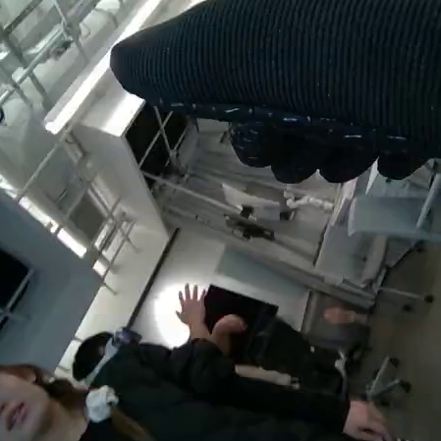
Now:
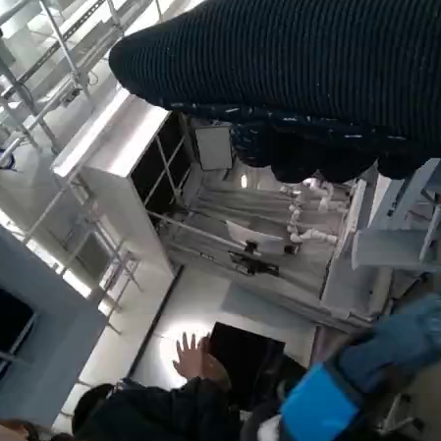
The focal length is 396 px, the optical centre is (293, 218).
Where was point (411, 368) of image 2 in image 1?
moved
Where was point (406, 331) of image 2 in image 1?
moved
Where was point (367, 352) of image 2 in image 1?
moved
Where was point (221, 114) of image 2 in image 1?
on the gripper
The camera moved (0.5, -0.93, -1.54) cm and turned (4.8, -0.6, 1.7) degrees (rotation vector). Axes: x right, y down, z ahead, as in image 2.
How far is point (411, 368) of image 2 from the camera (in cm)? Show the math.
Same point in image 1: it moved, so can't triangulate
Depth ≈ 18.6 cm
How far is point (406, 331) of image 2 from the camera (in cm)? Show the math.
Same point in image 1: it moved, so can't triangulate
Depth ≈ 18.3 cm
